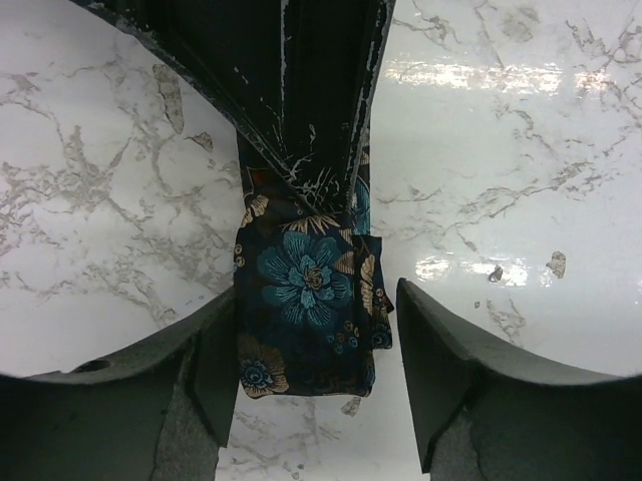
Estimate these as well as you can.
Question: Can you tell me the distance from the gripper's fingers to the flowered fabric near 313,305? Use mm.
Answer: 23 millimeters

